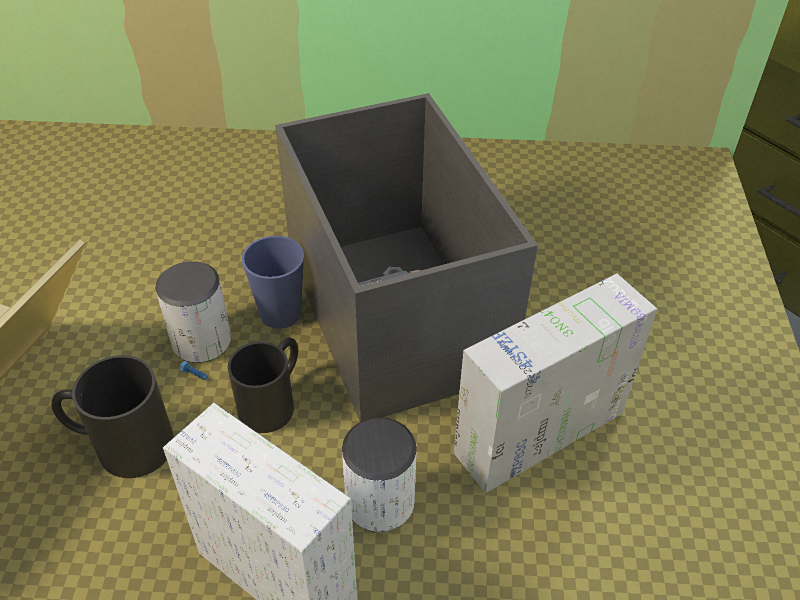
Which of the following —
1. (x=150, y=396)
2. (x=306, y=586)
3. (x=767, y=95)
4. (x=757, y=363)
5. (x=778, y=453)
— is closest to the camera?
(x=306, y=586)

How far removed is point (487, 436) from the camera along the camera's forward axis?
34.37 inches

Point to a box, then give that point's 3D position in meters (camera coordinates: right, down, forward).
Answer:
(549, 380), at (0.148, 0.080, 0.847)

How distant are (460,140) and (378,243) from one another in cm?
24.5

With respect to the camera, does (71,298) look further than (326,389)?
Yes

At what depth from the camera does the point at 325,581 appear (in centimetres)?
75.3

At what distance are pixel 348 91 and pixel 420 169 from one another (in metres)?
0.257

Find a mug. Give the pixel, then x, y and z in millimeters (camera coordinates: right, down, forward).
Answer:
(261, 369), at (-162, 82, 1005)

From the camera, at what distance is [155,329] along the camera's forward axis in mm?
1098

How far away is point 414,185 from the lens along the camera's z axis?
1173 mm

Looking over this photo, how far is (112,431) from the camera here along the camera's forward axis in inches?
34.74

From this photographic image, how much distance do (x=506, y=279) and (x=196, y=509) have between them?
0.389 metres

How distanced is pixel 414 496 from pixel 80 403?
1.205ft

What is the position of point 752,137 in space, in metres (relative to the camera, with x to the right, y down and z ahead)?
(0.685, -0.316, 1.665)

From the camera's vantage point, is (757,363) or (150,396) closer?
(150,396)

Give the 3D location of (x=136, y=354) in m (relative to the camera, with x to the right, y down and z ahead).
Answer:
(-0.329, 0.068, 1.069)

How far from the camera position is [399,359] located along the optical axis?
0.940 m

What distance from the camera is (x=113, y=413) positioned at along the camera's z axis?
0.979 m

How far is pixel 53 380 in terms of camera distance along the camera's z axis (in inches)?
40.96
